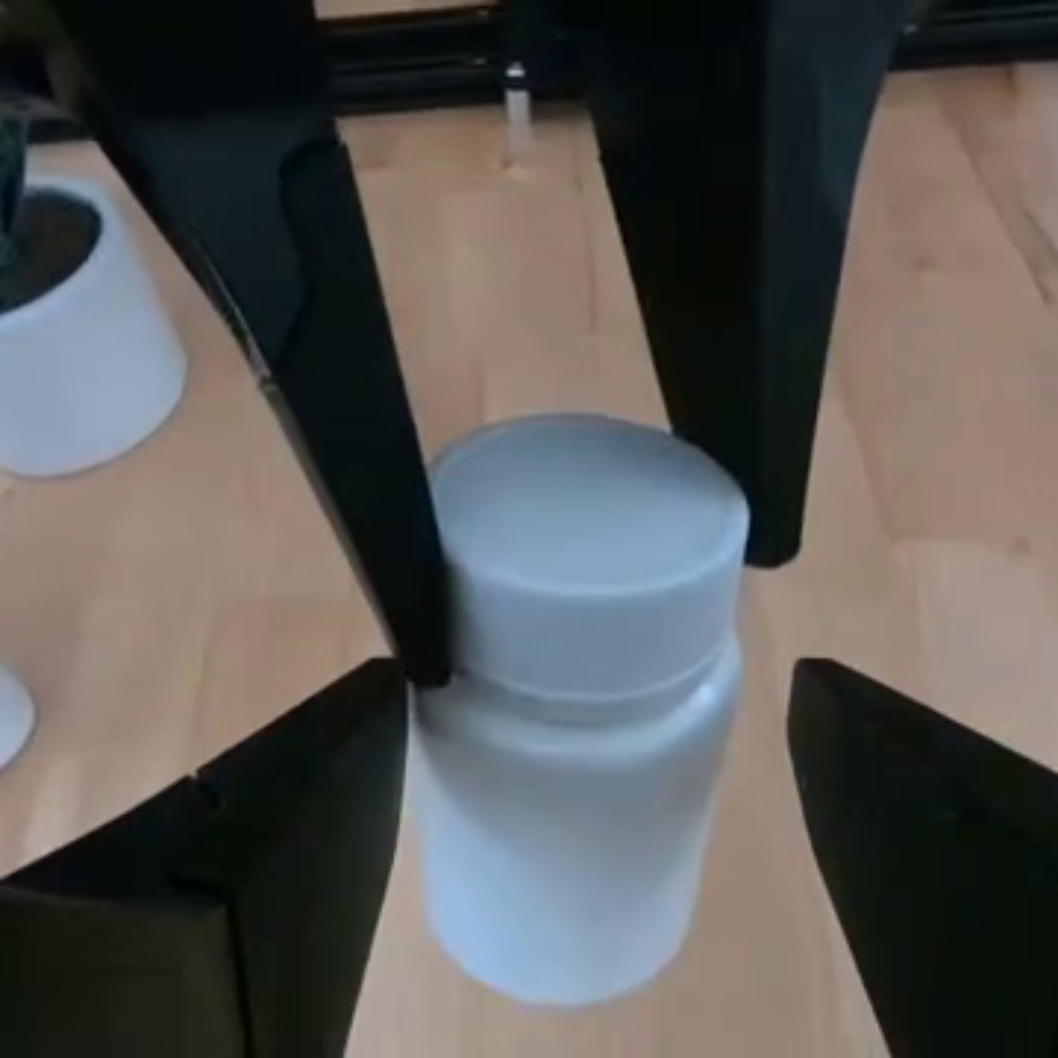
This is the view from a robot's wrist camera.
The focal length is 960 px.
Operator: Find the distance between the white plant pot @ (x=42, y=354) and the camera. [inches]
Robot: 12.9 in
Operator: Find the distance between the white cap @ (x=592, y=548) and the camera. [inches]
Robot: 3.7 in
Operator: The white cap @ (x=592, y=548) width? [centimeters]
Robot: 2.9 cm
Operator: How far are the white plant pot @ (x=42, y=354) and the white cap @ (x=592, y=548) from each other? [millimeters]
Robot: 297 mm
